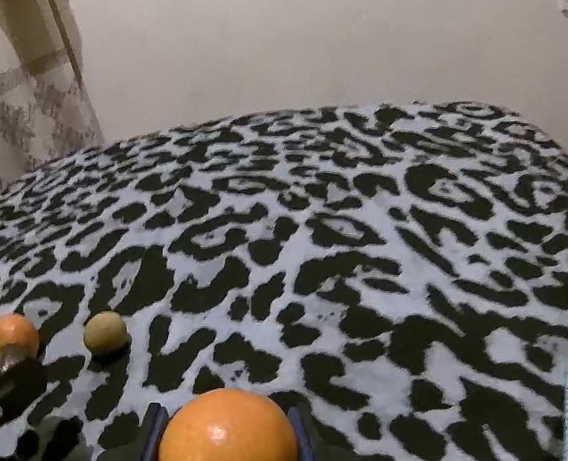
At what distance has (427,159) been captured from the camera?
372mm

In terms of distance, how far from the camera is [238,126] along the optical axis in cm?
48.7

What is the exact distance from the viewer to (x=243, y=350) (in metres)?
0.22

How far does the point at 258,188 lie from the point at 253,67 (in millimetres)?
880

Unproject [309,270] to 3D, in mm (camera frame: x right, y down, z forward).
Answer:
(16, 26, 265)

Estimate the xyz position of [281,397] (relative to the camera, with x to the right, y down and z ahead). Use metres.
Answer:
(0.000, 0.083, 0.193)

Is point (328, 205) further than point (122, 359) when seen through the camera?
Yes

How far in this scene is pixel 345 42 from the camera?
1.05 m

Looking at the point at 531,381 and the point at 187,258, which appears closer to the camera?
the point at 531,381

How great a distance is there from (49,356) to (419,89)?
1.13 m

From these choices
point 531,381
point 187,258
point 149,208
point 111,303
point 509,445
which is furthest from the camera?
point 149,208

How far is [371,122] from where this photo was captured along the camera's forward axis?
458 millimetres

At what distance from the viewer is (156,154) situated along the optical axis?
18.18 inches

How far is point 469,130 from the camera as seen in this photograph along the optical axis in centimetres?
42.0

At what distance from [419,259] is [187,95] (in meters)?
1.08

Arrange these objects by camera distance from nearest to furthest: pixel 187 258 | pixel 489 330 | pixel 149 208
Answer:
pixel 489 330
pixel 187 258
pixel 149 208

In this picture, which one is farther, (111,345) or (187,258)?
(187,258)

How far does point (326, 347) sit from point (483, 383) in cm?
8.8

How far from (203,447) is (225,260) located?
20.4cm

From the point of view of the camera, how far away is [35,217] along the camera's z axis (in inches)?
16.04

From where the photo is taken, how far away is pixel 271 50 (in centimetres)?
108.7

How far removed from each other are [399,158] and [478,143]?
0.10 m

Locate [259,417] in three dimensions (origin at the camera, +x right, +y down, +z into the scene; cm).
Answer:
(-0.5, 4.4, 9.0)
